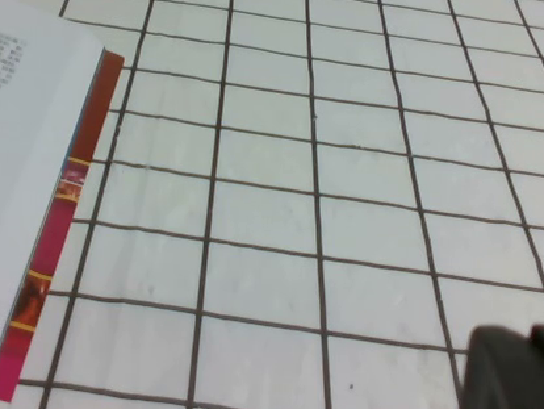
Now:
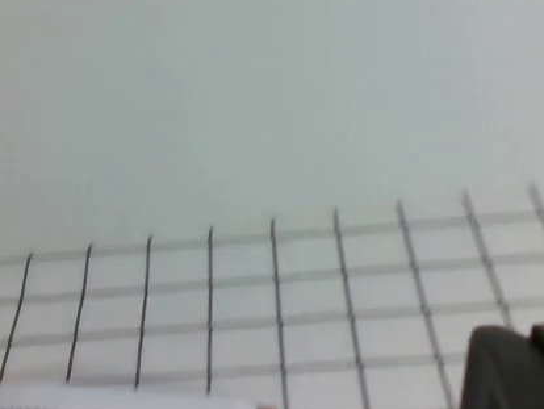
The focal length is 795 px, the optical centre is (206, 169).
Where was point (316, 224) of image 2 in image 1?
out of view
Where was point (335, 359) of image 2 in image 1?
[204, 34]
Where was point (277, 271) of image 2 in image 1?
out of view
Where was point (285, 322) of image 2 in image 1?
out of view
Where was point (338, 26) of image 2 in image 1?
out of view
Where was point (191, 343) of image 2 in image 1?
out of view
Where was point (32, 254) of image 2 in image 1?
out of view
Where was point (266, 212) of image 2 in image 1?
out of view
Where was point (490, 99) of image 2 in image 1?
out of view
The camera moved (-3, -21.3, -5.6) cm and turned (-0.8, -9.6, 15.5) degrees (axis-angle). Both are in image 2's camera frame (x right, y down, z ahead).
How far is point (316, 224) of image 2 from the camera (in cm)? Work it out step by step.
Match in image 1: out of view, so can't triangulate
Depth by eye ≈ 60.3 cm
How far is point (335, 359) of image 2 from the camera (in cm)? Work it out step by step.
Match in image 1: (204, 34)
Lens distortion: small
Corrected for the turn = (204, 34) rotated by (0.8, 9.6, -15.5) degrees = (299, 9)
Disparity in y = 9 - 359 = -350 px
Pixels from centre = 9 - 169 = -160 px
Depth = (focal length × move down - pixels from centre × move ahead) / disparity = (795 × (-21.3) - (-160) × (-5.6)) / (-350) = (-16933.5 - 896) / (-350) = -17829.5 / (-350) = 50.9 cm
